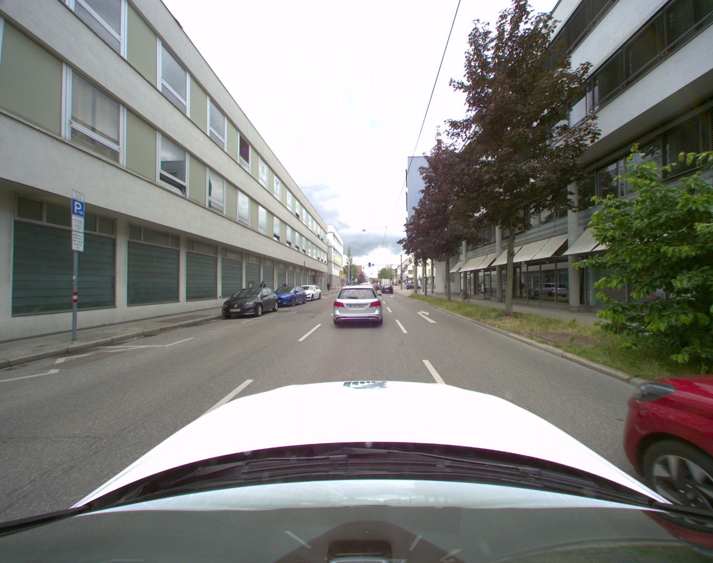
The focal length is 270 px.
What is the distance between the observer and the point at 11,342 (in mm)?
6903

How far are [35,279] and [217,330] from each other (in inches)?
205

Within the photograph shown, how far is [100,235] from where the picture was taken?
383 inches

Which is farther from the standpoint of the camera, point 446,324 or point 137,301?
point 137,301

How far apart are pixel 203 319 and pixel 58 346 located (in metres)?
5.27

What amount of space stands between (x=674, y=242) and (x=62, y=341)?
13.0 meters

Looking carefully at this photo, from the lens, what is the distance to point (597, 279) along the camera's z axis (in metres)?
4.77

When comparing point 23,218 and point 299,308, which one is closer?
point 23,218

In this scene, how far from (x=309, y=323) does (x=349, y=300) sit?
241 cm

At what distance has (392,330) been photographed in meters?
8.58

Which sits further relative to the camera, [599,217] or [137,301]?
[137,301]

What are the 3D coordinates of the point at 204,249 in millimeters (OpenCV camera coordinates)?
(-9289, -1796, 15785)

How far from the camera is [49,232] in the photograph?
8229mm

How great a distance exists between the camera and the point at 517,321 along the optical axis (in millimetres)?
9676

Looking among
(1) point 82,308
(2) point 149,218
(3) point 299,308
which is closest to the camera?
(1) point 82,308

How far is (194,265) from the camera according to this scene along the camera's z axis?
14957 millimetres

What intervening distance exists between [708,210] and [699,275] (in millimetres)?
1065

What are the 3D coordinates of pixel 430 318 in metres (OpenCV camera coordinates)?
(3.04, 1.68, 11.69)

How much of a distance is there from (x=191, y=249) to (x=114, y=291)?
5041 mm

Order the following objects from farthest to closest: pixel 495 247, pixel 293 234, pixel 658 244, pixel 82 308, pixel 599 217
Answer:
1. pixel 293 234
2. pixel 495 247
3. pixel 82 308
4. pixel 599 217
5. pixel 658 244

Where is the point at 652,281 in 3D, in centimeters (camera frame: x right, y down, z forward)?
(460, 2, 421)

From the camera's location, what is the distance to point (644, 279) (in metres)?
4.27

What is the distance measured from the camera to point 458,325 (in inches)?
393
